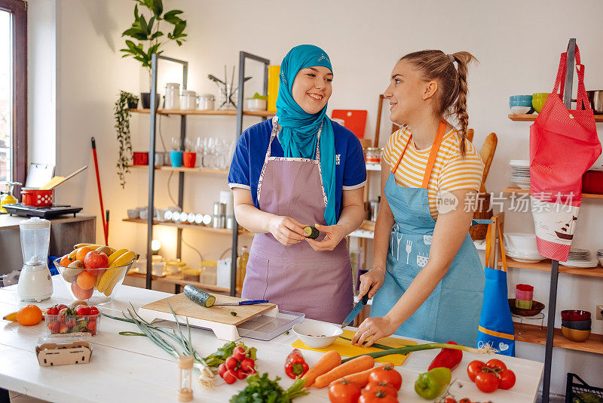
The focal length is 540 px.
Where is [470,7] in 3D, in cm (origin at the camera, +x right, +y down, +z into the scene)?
(110, -126, 348)

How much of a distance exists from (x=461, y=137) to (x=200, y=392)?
3.67 ft

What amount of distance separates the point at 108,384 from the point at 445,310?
1.11m

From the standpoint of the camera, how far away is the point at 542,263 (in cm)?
317

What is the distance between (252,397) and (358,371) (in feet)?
1.04

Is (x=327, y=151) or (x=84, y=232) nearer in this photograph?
(x=327, y=151)

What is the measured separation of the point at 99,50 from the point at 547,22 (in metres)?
3.22

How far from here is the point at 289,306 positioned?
2.04 metres

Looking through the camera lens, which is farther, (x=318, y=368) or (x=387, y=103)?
(x=387, y=103)

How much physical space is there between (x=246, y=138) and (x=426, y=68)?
725mm

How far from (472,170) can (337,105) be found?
2322mm

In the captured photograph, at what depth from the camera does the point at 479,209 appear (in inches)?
123

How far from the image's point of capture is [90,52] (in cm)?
411

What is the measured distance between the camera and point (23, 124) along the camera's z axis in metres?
3.91

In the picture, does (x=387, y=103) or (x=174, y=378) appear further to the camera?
(x=387, y=103)

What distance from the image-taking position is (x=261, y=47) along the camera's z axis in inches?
163

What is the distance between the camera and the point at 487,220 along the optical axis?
2104 millimetres

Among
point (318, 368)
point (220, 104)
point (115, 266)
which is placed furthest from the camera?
point (220, 104)

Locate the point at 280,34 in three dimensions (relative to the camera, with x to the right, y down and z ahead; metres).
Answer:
(-0.16, -1.26, 4.05)

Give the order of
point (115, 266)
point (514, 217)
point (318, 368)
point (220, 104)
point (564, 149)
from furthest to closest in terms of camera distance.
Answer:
point (220, 104) → point (514, 217) → point (564, 149) → point (115, 266) → point (318, 368)

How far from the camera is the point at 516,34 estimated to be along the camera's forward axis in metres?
3.39

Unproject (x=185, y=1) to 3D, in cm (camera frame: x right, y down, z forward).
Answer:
(-94, -163, 437)

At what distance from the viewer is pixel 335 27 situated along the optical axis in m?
3.88
